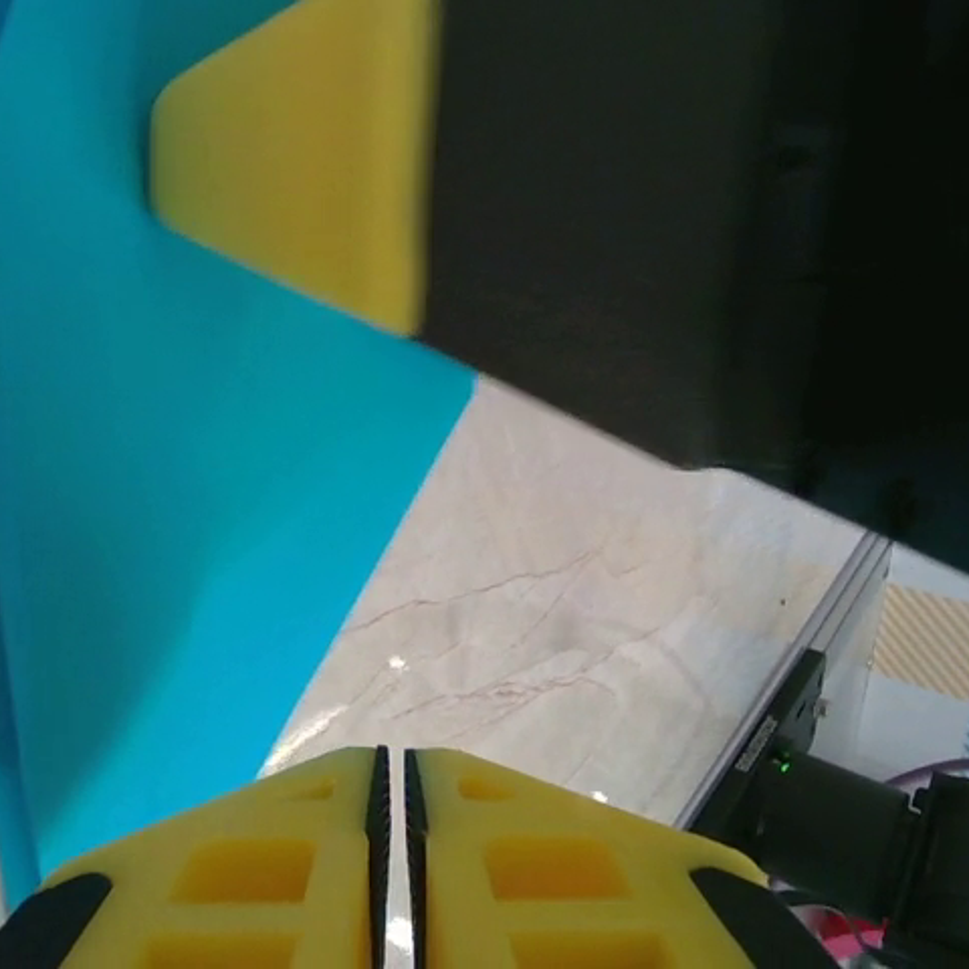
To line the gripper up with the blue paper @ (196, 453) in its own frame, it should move 2.7cm left and 2.8cm up.
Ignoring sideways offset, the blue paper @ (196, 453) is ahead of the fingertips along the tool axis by 3.3cm.
